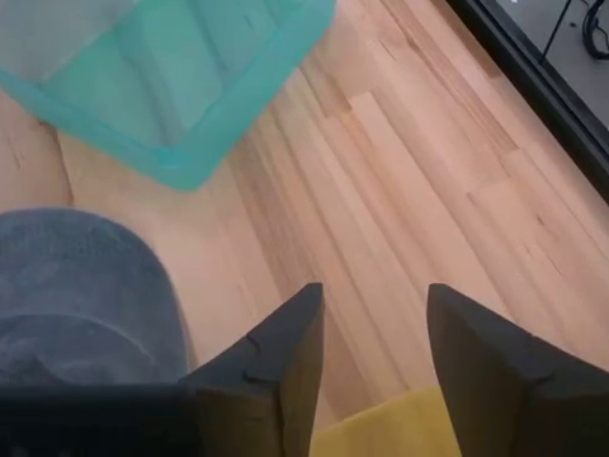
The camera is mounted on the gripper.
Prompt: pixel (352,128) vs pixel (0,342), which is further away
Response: pixel (352,128)

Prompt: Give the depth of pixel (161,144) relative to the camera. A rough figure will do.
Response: 341 millimeters

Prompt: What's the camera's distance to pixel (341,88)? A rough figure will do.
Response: 368 millimeters

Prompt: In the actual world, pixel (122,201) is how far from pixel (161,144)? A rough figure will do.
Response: 56 millimeters

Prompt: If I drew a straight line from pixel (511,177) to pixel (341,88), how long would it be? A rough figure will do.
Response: 167 millimeters

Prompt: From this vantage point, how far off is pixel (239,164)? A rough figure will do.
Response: 334 millimeters

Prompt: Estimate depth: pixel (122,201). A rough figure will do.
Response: 320 millimeters

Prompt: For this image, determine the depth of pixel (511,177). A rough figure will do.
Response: 332 millimeters

